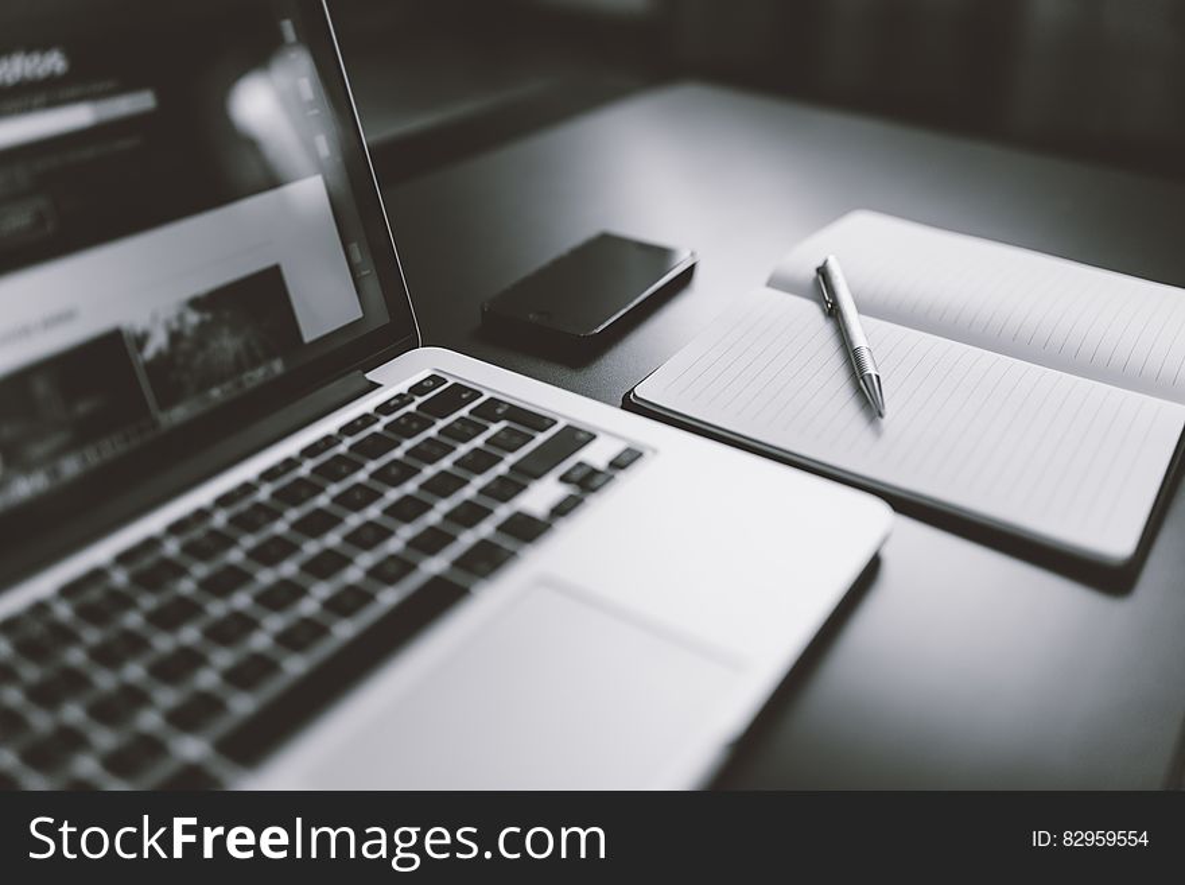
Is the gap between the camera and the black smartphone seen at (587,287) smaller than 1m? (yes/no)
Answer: yes
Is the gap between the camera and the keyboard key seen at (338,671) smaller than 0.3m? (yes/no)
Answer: no
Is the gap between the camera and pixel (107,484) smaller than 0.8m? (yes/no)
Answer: yes
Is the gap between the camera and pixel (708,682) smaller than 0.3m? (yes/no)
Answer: no
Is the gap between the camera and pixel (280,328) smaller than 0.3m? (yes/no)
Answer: no
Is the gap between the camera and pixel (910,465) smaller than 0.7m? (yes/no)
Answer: yes
